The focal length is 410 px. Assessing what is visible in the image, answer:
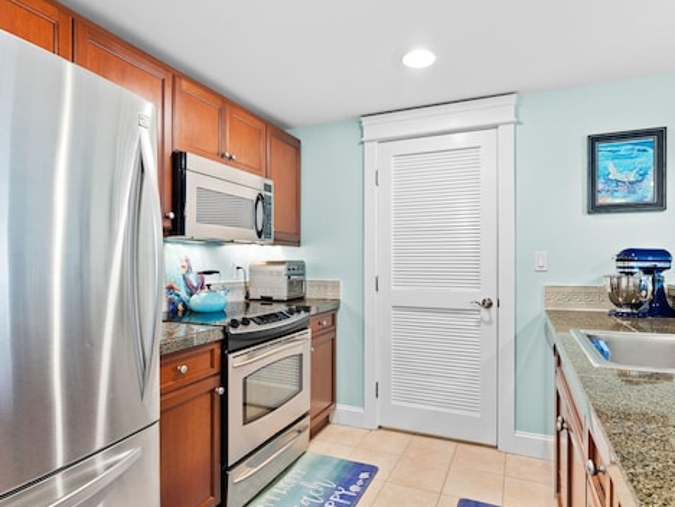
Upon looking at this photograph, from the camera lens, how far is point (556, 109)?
2.42m

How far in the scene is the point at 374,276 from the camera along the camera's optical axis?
9.38 feet

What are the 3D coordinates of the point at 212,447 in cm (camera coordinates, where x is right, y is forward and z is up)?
(-54, 179, -84)

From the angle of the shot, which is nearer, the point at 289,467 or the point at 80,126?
the point at 80,126

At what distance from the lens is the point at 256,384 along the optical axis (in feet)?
6.61

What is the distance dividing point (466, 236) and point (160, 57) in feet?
6.54

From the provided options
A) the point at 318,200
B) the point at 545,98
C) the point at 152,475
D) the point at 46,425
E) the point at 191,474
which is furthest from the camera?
the point at 318,200

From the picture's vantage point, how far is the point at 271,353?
2.11 metres

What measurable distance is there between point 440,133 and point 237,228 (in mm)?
1452

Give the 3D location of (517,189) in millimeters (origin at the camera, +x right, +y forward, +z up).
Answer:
(1124, 2488, 394)

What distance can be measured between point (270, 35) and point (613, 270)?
7.34ft

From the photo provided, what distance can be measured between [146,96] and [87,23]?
1.07 feet

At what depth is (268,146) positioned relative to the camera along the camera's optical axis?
2774 millimetres

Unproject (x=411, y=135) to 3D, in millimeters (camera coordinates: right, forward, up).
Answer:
(508, 2737, 796)

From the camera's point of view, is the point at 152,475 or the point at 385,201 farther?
the point at 385,201

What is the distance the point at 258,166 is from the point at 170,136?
0.70m

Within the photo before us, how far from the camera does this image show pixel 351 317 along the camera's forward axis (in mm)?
2947

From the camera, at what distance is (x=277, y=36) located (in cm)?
191

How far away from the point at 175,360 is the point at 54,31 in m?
1.29

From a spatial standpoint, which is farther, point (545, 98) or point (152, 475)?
point (545, 98)

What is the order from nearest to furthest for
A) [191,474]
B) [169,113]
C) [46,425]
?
[46,425], [191,474], [169,113]

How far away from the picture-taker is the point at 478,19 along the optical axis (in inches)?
68.1

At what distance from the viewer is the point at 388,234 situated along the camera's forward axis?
112 inches
